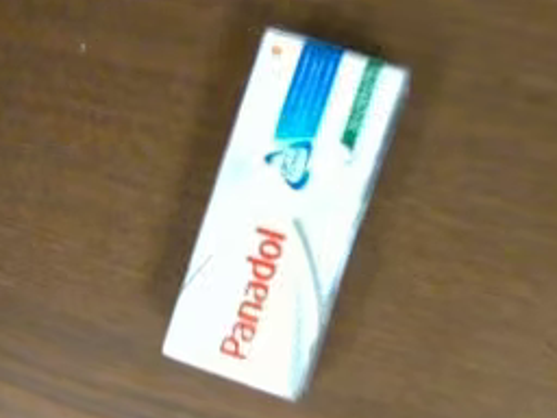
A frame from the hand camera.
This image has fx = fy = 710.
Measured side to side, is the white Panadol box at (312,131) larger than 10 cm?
nope
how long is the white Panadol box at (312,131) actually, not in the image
12.1 cm
